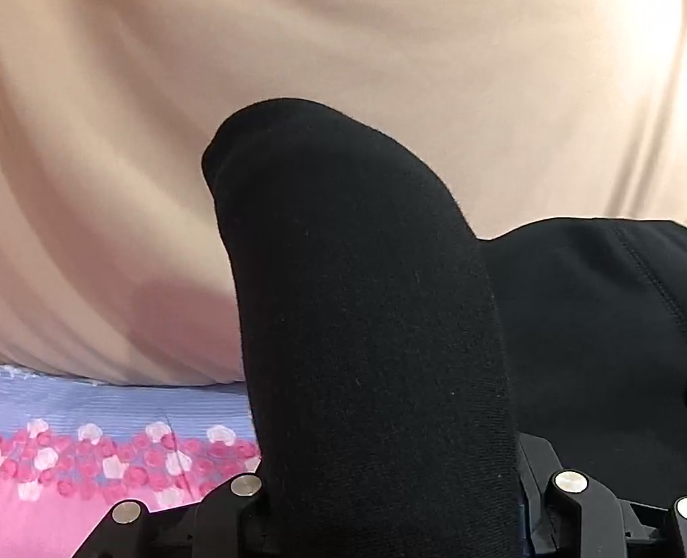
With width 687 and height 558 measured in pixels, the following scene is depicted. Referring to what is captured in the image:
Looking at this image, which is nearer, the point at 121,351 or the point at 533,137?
the point at 533,137

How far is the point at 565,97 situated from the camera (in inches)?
15.50

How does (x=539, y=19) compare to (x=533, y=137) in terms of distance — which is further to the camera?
(x=533, y=137)

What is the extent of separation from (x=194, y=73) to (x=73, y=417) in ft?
1.569

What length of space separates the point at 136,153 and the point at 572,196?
510mm

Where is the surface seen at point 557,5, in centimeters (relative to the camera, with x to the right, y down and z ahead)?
(21.3, -30.2, 33.1)

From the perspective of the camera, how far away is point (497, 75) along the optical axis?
1.214 ft

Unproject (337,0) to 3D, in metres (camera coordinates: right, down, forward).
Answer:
(-0.016, -0.245, 0.307)

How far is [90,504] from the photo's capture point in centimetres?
36.6

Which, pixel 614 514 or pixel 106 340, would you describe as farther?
pixel 106 340

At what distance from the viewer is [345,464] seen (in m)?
0.072

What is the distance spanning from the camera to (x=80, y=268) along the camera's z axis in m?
0.418

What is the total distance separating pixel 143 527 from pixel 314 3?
37.4 centimetres

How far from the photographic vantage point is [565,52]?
0.363 meters

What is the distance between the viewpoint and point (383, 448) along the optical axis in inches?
2.87

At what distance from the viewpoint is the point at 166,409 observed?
53.9 cm

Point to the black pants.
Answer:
[383,387]

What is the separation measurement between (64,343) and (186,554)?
0.557 metres

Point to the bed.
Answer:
[41, 495]
